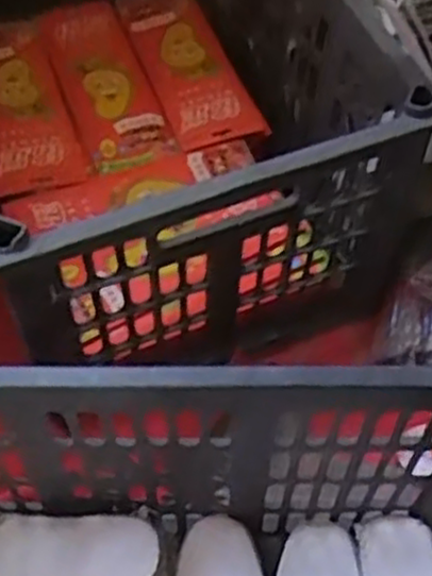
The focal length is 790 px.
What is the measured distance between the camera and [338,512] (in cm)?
60.6

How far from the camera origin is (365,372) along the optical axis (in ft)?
1.438

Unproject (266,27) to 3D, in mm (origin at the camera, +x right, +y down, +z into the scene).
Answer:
(52, -269, 815)

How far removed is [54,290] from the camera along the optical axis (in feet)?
1.807

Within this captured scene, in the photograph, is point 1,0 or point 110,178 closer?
point 110,178

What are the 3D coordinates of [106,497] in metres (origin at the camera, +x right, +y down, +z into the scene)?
(-0.080, 0.153, 0.575)

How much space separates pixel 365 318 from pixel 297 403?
32.9cm

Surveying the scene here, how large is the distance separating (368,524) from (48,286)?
300mm

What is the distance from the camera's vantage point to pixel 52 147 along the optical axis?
0.789 meters

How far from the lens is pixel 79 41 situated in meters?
0.881

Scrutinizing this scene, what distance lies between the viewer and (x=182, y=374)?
0.439 metres

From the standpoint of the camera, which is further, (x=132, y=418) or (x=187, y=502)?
(x=187, y=502)

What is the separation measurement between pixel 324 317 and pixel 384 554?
9.64 inches

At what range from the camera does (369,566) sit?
0.586 meters

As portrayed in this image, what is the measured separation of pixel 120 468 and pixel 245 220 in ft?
0.642

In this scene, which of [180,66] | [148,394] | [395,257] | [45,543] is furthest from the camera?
[180,66]

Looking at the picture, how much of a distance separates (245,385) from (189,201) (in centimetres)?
14.7

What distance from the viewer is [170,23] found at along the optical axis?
898mm

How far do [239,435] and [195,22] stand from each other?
0.578 meters

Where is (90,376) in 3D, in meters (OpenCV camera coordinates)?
(-0.069, 0.049, 0.434)

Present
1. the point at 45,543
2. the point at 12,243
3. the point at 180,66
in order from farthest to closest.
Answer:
the point at 180,66, the point at 45,543, the point at 12,243

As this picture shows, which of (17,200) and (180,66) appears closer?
(17,200)

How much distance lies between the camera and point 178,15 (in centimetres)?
90.3
